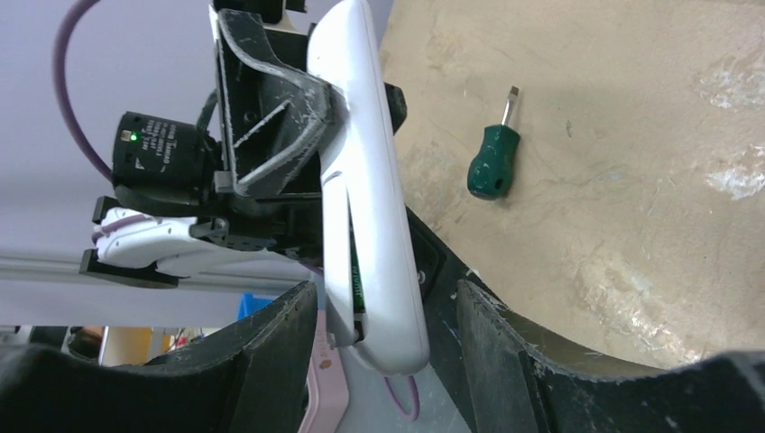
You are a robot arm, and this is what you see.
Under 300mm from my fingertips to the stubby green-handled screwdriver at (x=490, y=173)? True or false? True
